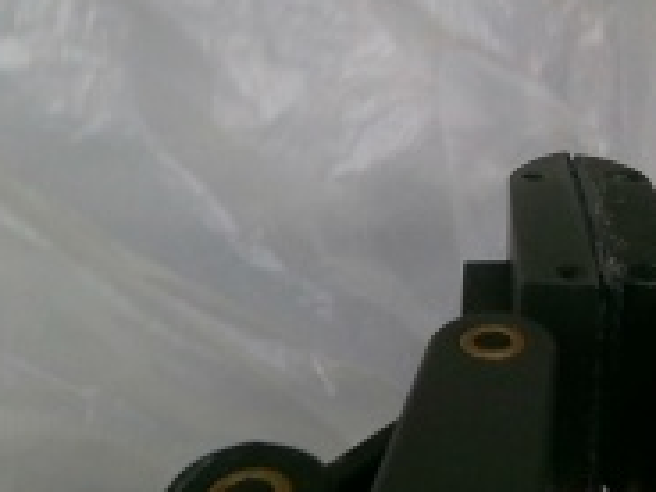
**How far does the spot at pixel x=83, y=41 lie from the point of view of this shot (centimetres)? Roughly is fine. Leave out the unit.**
12

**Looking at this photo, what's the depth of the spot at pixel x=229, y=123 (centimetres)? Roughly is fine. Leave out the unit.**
11

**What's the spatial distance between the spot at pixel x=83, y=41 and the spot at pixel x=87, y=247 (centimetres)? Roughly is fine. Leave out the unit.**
3

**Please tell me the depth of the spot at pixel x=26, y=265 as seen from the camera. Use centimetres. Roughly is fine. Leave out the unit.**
11

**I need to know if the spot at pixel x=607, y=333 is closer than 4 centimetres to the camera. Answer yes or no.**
no

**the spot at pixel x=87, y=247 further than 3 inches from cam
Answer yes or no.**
yes

